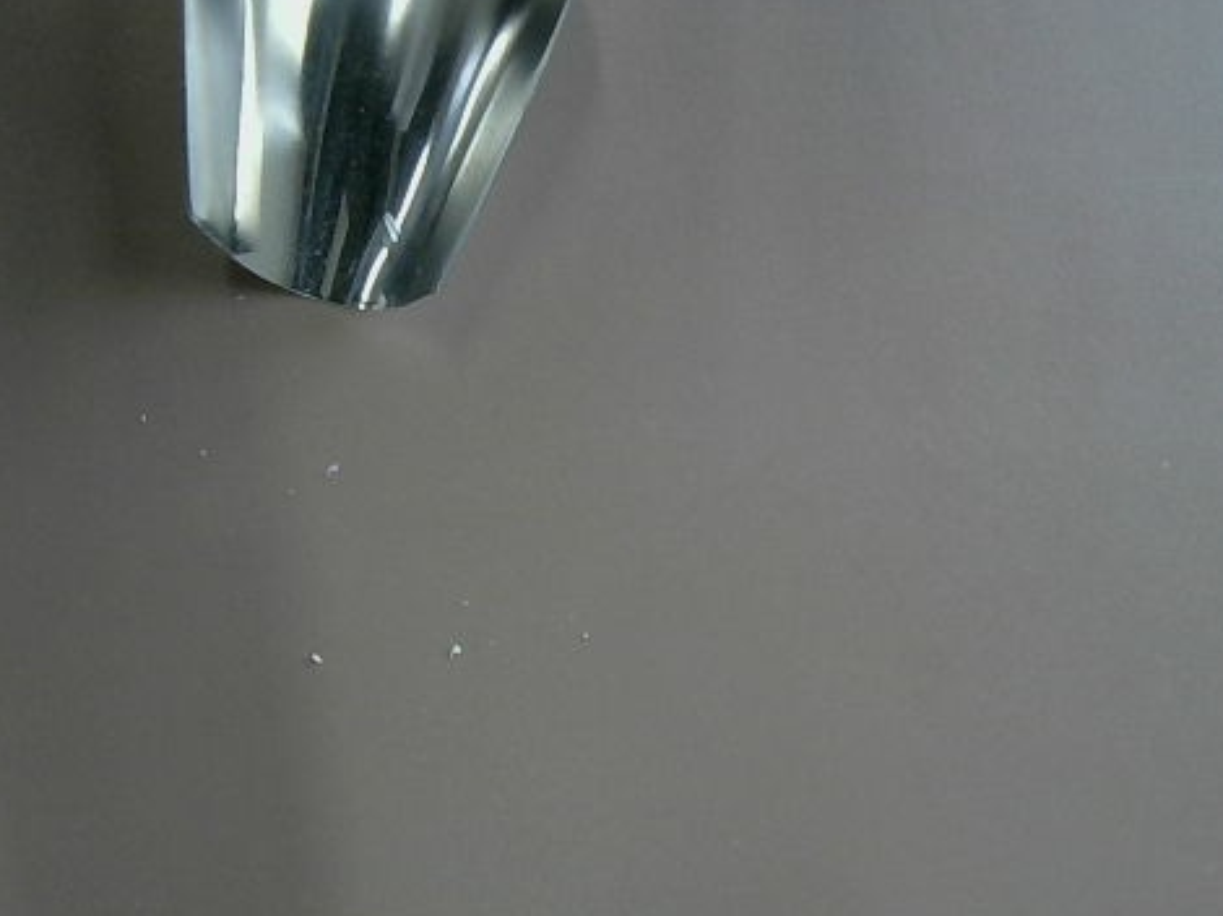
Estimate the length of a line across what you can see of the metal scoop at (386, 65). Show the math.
Real size ~ 9.0 cm
Endpoints: (183, 65), (542, 65)
Size in pixels = 542 - 183 = 359 px
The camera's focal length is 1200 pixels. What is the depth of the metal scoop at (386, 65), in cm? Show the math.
Distance from the camera = focal length * real size / size in pixels = 1200 * 9.0 / 359 = 30.1 cm
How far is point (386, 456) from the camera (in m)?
0.345
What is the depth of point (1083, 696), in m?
0.372
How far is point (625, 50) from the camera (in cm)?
34.3
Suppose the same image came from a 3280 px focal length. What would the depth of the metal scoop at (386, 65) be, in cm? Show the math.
Distance from the camera = focal length * real size / size in pixels = 3280 * 9.0 / 359 = 82.2 cm
